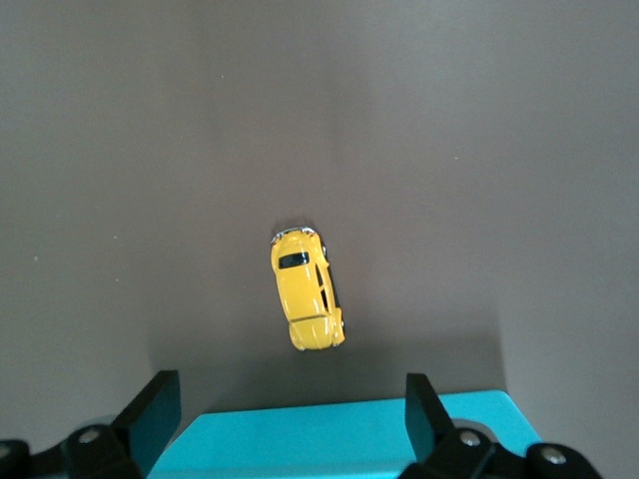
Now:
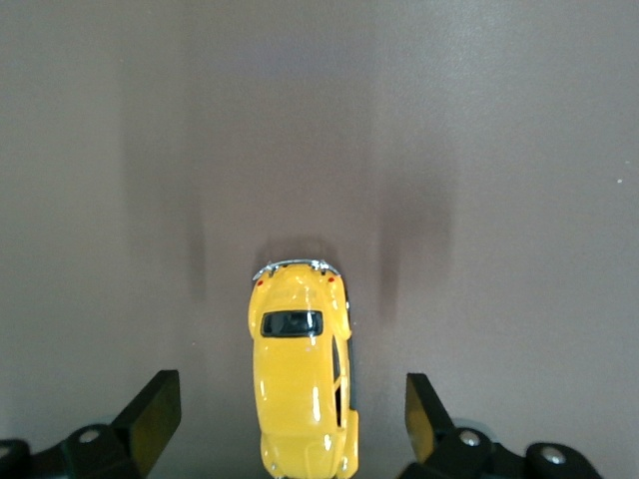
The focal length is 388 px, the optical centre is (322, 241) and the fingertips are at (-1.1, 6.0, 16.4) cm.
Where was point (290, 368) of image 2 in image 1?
[295, 283]
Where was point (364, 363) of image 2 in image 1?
[339, 281]
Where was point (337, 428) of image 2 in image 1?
[327, 313]
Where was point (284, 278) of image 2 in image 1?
[287, 239]
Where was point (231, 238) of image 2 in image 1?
[255, 222]
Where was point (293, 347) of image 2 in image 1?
[295, 272]
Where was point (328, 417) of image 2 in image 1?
[320, 306]
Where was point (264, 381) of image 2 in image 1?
[283, 292]
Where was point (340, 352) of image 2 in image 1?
[321, 272]
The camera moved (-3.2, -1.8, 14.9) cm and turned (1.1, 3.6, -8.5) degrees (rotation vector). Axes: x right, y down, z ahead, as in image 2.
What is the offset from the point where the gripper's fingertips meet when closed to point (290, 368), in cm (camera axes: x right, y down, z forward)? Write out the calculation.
Match in image 1: (295, 283)
Lens distortion: small
Corrected for the turn = (295, 283) rotated by (-1.1, -3.6, 8.5) degrees = (264, 285)
Shift in y = 285 - 368 = -83 px
Pixels from centre = 285 - 241 = 44 px
Depth = (focal length × move down - pixels from centre × move ahead) / shift = (388 × (-1.8) - 44 × 14.9) / (-83) = (-698.4 - 655.6) / (-83) = -1354 / (-83) = 16.3 cm
Right of the camera = (x - centre x) × depth / focal length = (290 - 322) × 16.3 / 388 = -1.3 cm
Down from the camera = (y - centre y) × depth / focal length = (368 - 241) × 16.3 / 388 = 5.3 cm
Offset = (right, down, depth) - fingertips = (-1.3, 5.3, 16.3) - (-1.1, 6.0, 16.4) = (-0.2, -0.7, -0.1) cm
Would the fingertips close on that exact spot? yes
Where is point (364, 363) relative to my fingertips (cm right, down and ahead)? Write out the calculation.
Match in image 1: (339, 281)
Lens distortion: small
Corrected for the turn = (339, 281) rotated by (-1.1, -3.6, 8.5) degrees = (308, 289)
Shift in y = 289 - 363 = -74 px
Pixels from centre = 289 - 241 = 48 px
Depth = (focal length × move down - pixels from centre × move ahead) / shift = (388 × (-1.8) - 48 × 14.9) / (-74) = (-698.4 - 715.2) / (-74) = -1413.6 / (-74) = 19.1 cm
Right of the camera = (x - centre x) × depth / focal length = (364 - 322) × 19.1 / 388 = 2.1 cm
Down from the camera = (y - centre y) × depth / focal length = (363 - 241) × 19.1 / 388 = 6.0 cm
Offset = (right, down, depth) - fingertips = (2.1, 6.0, 19.1) - (-1.1, 6.0, 16.4) = (3.2, 0.0, 2.7) cm
Would the fingertips close on that exact spot? no
